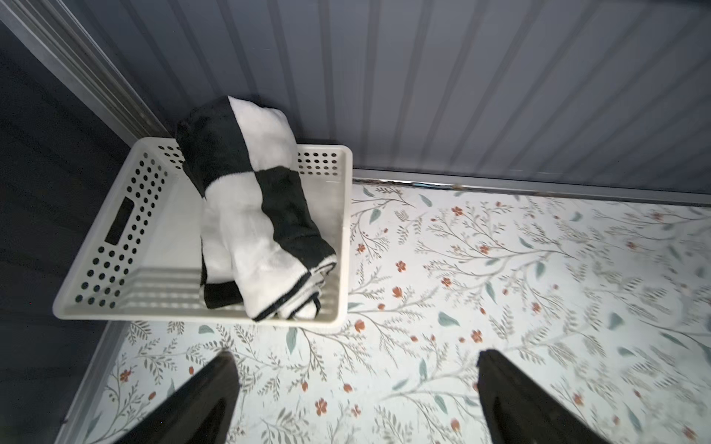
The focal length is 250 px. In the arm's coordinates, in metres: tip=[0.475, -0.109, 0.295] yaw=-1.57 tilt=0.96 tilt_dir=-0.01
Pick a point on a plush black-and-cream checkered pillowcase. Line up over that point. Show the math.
Plush black-and-cream checkered pillowcase: at (250, 215)
Where the gripper would land: (350, 363)
Error right in the picture ≈ -0.112 m
Error up in the picture ≈ 0.133 m
Picture right, in the arm's axes = (cos(yaw), sin(yaw)) = (cos(-1.57), sin(-1.57)) = (0.001, -1.000)
Picture up, in the arm's axes = (-sin(yaw), cos(yaw)) = (1.000, 0.001)
Move = error right * picture right + error up * picture up = -0.112 * (0.001, -1.000) + 0.133 * (1.000, 0.001) = (0.133, 0.112) m
Target = tip + move = (0.475, -0.109) + (0.133, 0.112) = (0.608, 0.003) m
Length of the move = sqrt(0.133^2 + 0.112^2) = 0.174 m
Lined up to begin with (within 0.02 m)? 0.174 >= 0.02, so no
